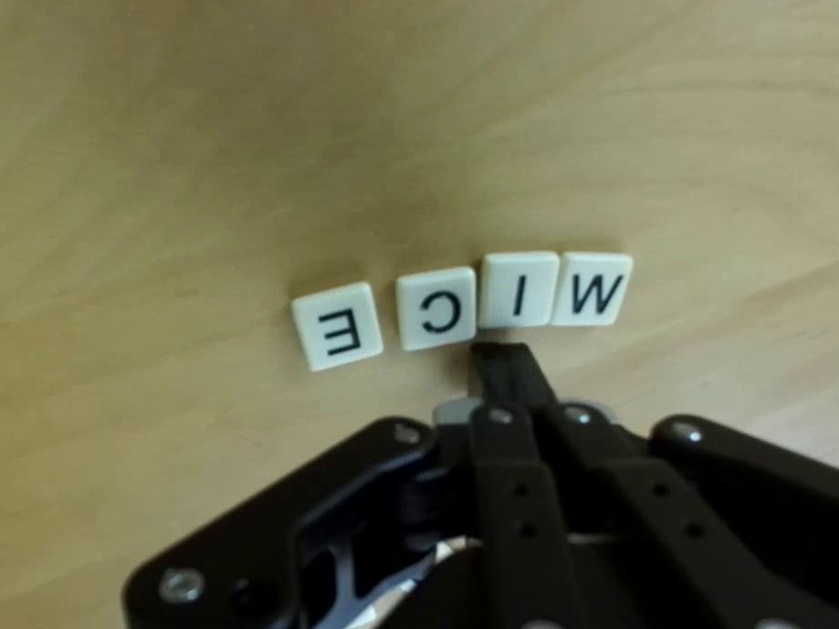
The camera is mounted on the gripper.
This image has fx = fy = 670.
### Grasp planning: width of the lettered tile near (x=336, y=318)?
roughly 1.8 centimetres

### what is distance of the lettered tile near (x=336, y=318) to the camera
roughly 15.3 centimetres

